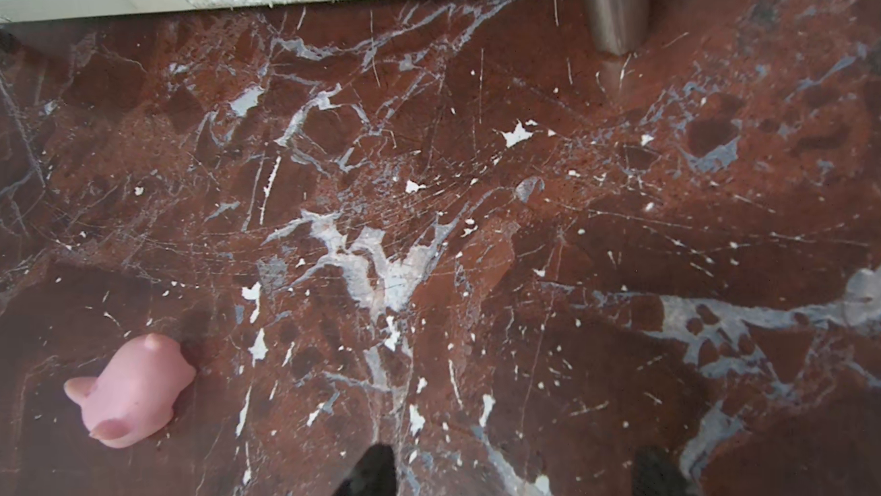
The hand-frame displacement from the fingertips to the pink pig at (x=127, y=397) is 15.3 centimeters to the left, 6.1 centimeters down and 7.3 centimeters forward.
